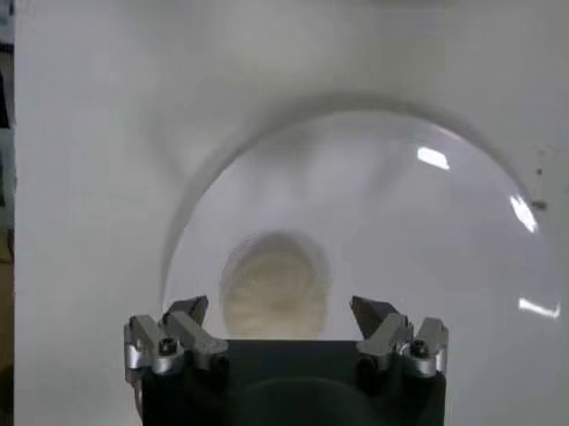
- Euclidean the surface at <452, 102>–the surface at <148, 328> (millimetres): 286
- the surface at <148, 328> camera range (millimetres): 157
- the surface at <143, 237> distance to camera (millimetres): 290
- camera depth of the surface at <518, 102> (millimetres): 323
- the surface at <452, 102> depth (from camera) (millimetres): 316
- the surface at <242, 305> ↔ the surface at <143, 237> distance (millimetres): 94
